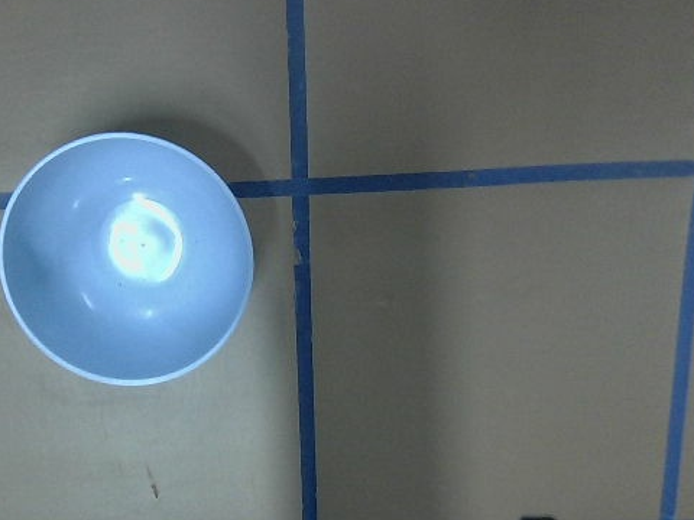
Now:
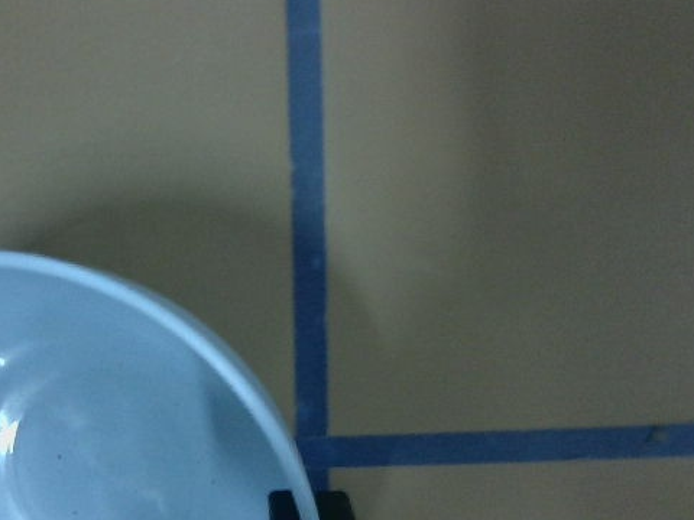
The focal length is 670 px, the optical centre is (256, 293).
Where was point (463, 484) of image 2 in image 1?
[390, 201]
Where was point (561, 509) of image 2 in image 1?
[440, 213]
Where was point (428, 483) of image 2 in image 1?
[372, 201]
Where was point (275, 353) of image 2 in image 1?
[293, 130]
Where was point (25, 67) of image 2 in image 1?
out of view
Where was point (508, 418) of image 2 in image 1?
[414, 164]
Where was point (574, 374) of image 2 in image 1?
[448, 140]
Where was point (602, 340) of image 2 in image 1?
[462, 121]
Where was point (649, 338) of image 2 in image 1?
[486, 121]
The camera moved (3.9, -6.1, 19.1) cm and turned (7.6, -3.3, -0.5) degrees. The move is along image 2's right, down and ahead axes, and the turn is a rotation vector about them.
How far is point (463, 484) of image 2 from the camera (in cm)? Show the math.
In image 1: (390, 201)
Lens distortion: small
Corrected for the turn = (390, 201) rotated by (-7.6, 3.3, 0.5) degrees = (430, 291)
Shift in y = 291 − 484 = -193 px
Pixels from centre = 291 − 293 = -2 px
Depth = (focal length × move down − pixels from centre × move ahead) / shift = (670 × (-6.1) − (-2) × 19.1) / (-193) = (-4087 − (-38.2)) / (-193) = -4048.8 / (-193) = 21.0 cm
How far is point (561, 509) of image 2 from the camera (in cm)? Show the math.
In image 1: (440, 213)
Lens distortion: small
Corrected for the turn = (440, 213) rotated by (-7.6, 3.3, 0.5) degrees = (481, 303)
Shift in y = 303 − 509 = -206 px
Pixels from centre = 303 − 293 = 10 px
Depth = (focal length × move down − pixels from centre × move ahead) / shift = (670 × (-6.1) − 10 × 19.1) / (-206) = (-4087 − 191) / (-206) = -4278 / (-206) = 20.8 cm
